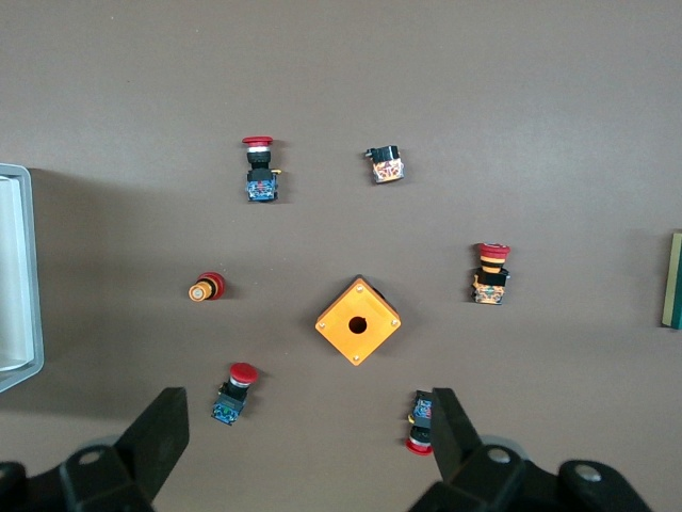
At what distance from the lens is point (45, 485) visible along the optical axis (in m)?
0.101

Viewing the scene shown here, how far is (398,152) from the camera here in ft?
1.627

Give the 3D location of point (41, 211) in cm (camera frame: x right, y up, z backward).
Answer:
(-41.2, 6.6, -55.6)

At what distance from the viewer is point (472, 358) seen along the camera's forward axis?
0.558 meters

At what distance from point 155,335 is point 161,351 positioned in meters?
0.024

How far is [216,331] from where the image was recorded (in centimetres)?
56.9

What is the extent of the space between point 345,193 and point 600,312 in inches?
14.54

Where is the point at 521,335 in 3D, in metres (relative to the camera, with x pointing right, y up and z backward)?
(0.237, -0.100, -0.550)

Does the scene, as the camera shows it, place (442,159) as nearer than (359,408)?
Yes

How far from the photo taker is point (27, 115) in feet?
1.761

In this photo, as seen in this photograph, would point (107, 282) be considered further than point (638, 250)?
Yes

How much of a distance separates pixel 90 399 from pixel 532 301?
637 mm

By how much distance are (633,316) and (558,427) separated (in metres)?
0.180

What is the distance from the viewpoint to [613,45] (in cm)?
49.0

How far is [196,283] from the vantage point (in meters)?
0.538

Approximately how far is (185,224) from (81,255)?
0.156 m

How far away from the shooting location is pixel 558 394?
560 mm

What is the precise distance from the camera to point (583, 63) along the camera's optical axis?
49.4 centimetres

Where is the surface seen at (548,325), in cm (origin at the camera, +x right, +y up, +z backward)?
(27.1, -8.7, -54.6)

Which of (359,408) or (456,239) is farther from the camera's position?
(359,408)

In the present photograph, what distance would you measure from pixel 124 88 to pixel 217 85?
12.3cm
